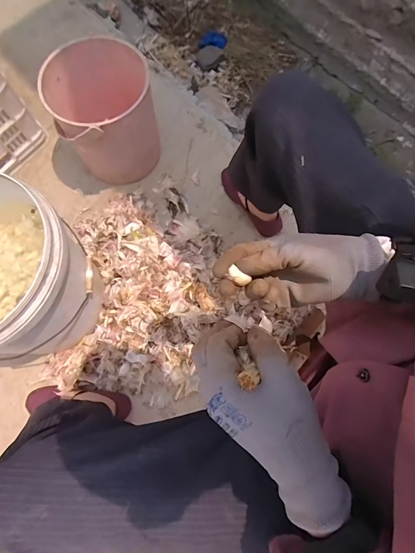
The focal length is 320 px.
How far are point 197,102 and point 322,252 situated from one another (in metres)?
0.960

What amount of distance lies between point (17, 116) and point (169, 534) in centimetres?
99.8

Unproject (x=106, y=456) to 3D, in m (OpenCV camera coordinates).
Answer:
(-0.096, 0.172, 0.301)

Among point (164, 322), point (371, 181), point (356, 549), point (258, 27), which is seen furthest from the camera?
point (258, 27)

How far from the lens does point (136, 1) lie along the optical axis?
4.848 ft

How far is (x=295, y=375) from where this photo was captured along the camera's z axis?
0.784 feet

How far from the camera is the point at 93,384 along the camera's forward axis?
74.1cm

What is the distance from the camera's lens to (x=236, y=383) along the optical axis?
0.766 feet

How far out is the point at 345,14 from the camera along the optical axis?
119.5 cm

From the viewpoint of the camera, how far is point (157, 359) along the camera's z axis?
2.475 feet

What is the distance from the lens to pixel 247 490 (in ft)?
1.041

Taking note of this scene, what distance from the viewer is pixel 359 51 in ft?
4.001

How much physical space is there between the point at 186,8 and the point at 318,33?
619 millimetres

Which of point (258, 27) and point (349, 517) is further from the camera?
point (258, 27)

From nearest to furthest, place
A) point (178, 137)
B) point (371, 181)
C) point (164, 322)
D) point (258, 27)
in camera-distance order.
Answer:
point (371, 181)
point (164, 322)
point (178, 137)
point (258, 27)

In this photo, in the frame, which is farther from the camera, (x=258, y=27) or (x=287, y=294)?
(x=258, y=27)

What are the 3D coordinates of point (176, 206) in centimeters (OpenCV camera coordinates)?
(-8.5, -19.4, 88.0)

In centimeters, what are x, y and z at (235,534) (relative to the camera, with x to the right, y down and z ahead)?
(2.6, 24.2, 29.6)

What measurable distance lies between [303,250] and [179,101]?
87.0 cm

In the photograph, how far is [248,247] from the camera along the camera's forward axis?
34.0 centimetres

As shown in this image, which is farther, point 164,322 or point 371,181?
point 164,322

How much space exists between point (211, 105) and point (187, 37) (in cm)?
63.9

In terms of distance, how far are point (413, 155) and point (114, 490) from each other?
144.8cm
